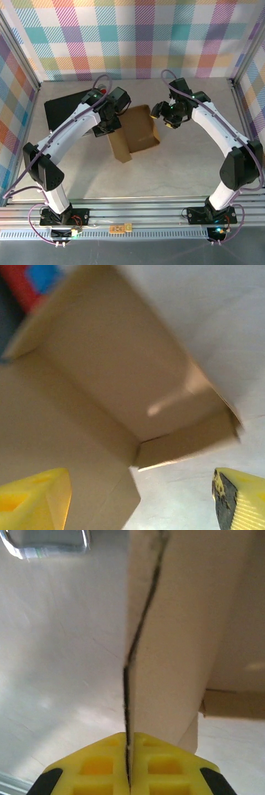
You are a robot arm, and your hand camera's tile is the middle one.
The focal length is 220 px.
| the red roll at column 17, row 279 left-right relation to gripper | Left |
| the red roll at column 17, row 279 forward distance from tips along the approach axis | 0.29 m |
